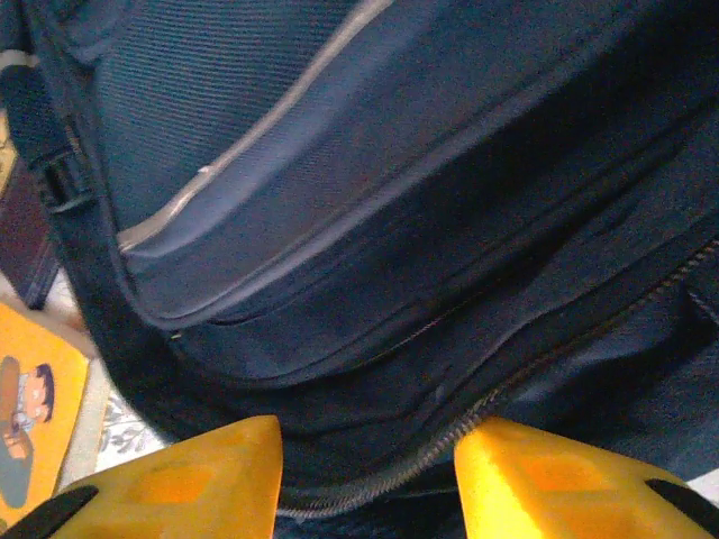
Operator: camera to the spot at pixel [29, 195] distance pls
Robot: About 33.0 cm.
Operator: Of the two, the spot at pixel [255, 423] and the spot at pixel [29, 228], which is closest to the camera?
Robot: The spot at pixel [255, 423].
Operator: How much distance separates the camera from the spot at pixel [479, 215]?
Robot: About 12.0 cm.
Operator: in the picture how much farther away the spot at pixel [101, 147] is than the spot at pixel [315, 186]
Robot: About 7.5 cm.
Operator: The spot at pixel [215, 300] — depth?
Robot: About 16.1 cm.
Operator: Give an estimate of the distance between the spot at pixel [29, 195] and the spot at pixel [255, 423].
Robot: About 35.0 cm.
